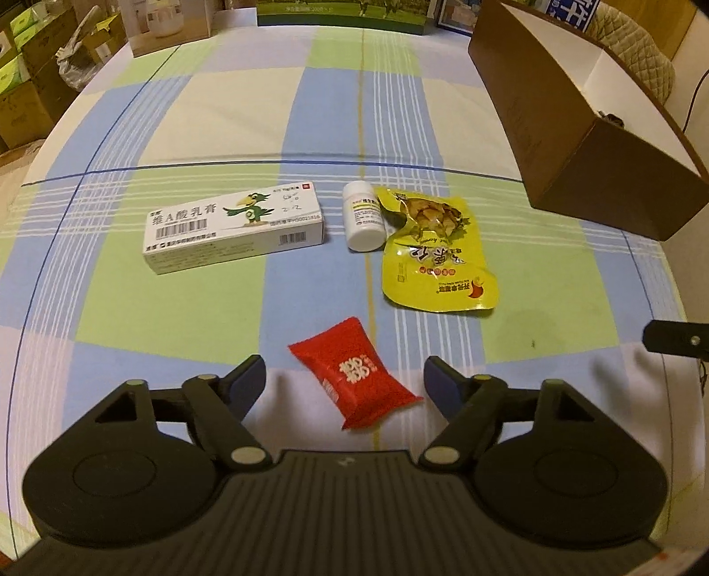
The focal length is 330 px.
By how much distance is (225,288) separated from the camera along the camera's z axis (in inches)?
8.38

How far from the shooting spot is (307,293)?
0.709 feet

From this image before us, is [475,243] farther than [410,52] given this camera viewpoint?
No

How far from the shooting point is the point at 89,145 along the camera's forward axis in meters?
0.272

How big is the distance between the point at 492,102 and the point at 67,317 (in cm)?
50.4

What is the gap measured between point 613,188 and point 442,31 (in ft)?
1.419

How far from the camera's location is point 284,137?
11.15 inches

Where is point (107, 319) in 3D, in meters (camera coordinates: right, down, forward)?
(-0.173, 0.028, 0.194)

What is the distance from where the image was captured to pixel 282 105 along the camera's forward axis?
1.000 feet

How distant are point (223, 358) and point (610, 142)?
12.72 inches

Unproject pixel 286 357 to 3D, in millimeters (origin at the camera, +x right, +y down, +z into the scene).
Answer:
(-37, 46, 196)

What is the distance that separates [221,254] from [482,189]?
0.226 metres

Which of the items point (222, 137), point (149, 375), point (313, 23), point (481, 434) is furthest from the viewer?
point (313, 23)

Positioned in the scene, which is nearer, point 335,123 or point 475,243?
point 475,243

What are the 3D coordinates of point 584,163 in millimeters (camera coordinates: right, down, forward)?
(196, -97, 207)

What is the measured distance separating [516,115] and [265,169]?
0.873 feet

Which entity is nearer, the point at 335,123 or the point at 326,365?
the point at 326,365

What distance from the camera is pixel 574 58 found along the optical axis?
36.4 cm

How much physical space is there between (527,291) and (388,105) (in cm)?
23.5

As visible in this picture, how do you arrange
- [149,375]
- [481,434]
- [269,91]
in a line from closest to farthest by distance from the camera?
[481,434] → [149,375] → [269,91]

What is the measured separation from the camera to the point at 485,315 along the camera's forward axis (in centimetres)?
21.8

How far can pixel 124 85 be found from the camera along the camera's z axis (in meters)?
0.324

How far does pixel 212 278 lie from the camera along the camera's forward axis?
216 mm
